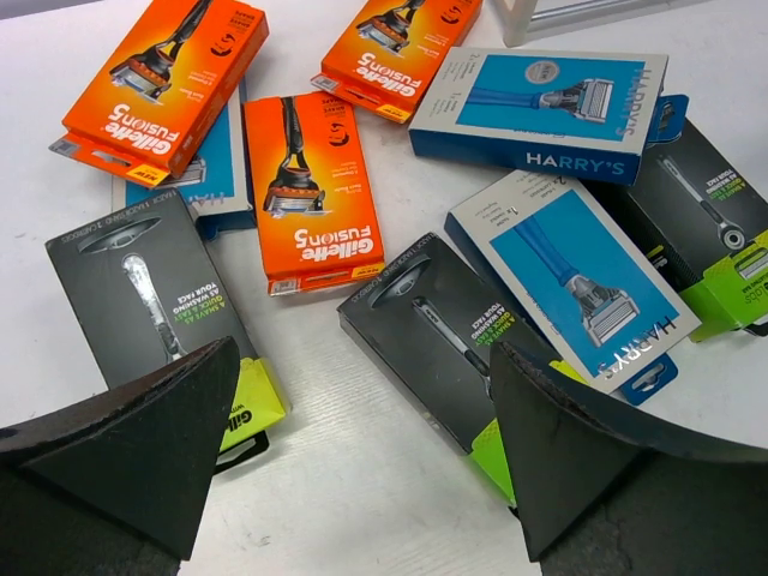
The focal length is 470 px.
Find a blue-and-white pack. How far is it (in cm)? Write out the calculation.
Position in the image: (580, 114)
Opposite edges: (420, 105), (682, 122)
Size in pixels = √((682 − 420)² + (122 − 105)²) = 263 px
True size ≈ 20.9 cm
Distance from the camera = focal length × true size / size in pixels = 470 × 20.9 / 263 = 37.3 cm
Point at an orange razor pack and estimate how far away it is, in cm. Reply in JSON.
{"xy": [382, 65], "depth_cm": 44.3}
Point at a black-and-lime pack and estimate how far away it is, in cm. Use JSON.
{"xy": [691, 213], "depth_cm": 37.6}
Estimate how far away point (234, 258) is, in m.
0.41
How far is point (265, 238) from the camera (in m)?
0.39
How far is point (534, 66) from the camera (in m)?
0.41
